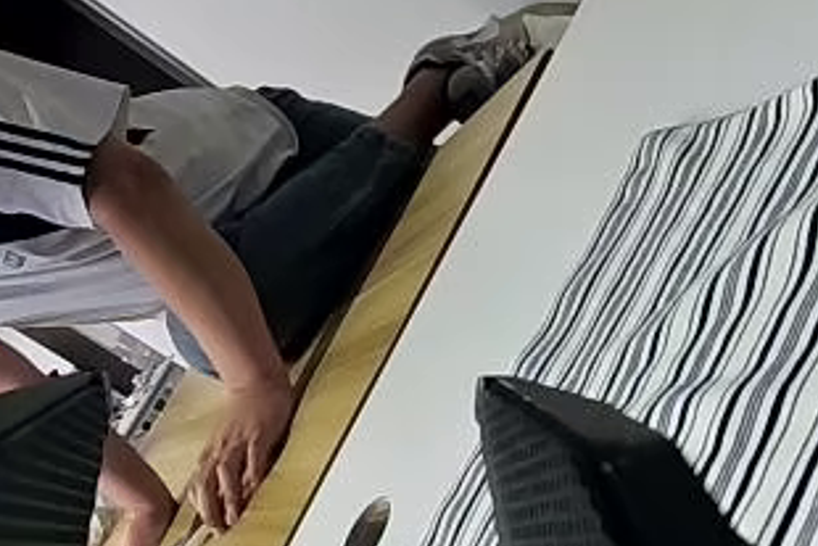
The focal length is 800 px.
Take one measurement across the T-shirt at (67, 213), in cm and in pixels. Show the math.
Real span ≈ 35.1 cm
Endpoints: (14, 55), (104, 320)
Apparent span = √((104 - 14)² + (320 - 55)²) = 280 px
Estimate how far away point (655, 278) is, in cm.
34.9
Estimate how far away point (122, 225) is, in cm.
86.5
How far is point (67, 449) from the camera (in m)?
0.09
